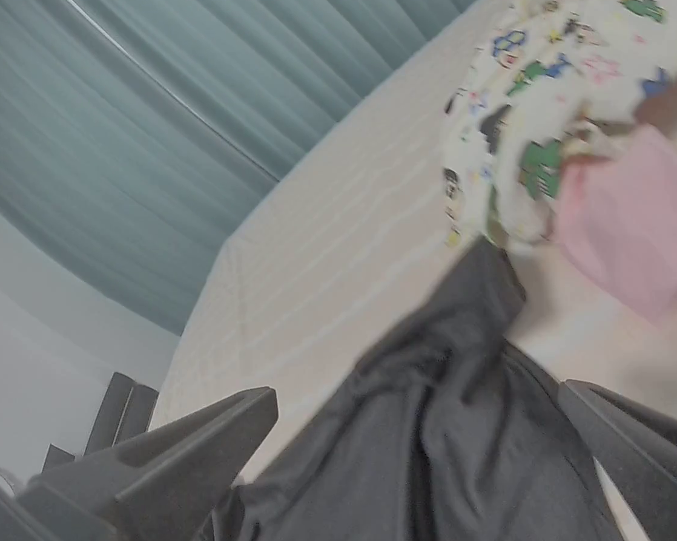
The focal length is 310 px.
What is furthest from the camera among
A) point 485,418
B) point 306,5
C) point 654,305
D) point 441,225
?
point 306,5

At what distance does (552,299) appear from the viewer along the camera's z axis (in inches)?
6.52

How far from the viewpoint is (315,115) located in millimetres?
1387

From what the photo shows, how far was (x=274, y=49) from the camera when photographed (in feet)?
3.910

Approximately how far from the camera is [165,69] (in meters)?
1.241

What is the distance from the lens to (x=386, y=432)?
0.212m

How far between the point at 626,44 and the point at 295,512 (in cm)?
43.3

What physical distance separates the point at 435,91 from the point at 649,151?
512 millimetres

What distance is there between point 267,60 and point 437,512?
5.106ft

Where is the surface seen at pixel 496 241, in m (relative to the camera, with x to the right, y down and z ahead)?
(0.116, -0.020, 0.211)

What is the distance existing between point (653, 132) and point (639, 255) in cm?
7.3

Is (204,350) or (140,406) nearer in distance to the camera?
(204,350)

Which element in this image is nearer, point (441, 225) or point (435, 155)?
point (441, 225)

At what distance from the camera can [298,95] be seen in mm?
1327

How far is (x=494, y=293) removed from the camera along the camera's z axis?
0.470 feet

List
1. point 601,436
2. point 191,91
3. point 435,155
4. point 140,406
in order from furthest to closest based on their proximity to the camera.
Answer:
point 140,406 > point 191,91 > point 435,155 > point 601,436

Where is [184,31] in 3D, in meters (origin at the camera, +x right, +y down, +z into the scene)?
(-0.749, -1.022, 1.129)

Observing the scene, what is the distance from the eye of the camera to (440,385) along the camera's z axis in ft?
0.622

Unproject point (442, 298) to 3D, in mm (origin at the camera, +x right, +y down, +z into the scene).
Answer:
(58, 17, 171)

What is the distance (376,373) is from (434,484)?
0.087 metres

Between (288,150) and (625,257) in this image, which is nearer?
(625,257)

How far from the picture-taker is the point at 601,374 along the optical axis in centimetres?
12.2

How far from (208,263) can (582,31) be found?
212.2cm
